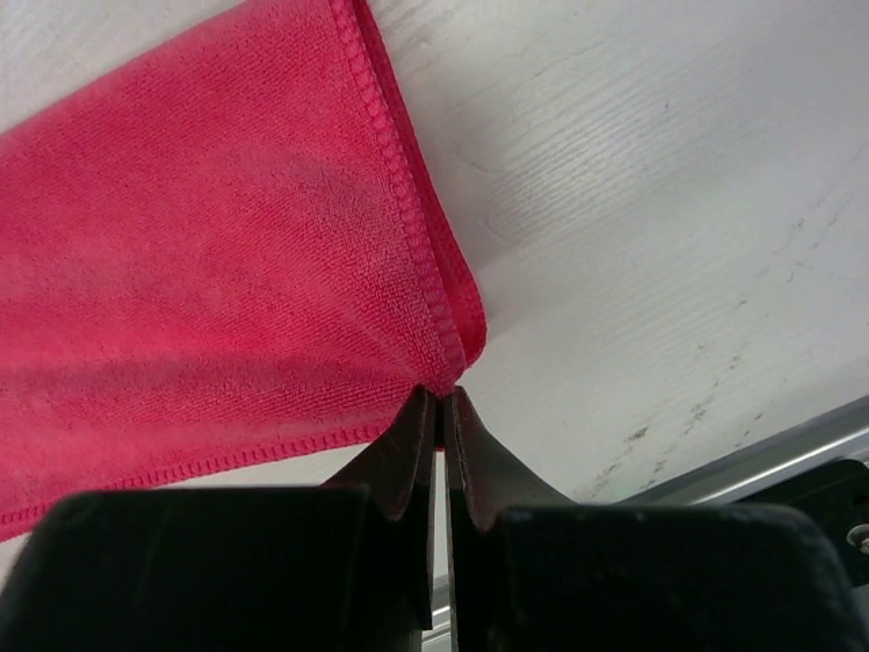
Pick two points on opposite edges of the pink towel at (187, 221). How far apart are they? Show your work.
Physical size ≈ 14.2 cm
Opposite edges: (144, 56), (252, 463)
Apparent size = sqrt((252 - 144)^2 + (463 - 56)^2) = 421 px
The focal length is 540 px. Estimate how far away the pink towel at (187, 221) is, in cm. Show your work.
Distance from the camera = focal length * physical size / apparent size = 540 * 14.2 / 421 = 18.2 cm
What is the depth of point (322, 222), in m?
0.171
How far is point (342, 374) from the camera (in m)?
0.184
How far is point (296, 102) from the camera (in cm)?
16.3
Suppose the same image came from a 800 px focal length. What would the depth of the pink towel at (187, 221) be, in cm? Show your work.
Distance from the camera = focal length * physical size / apparent size = 800 * 14.2 / 421 = 27.0 cm
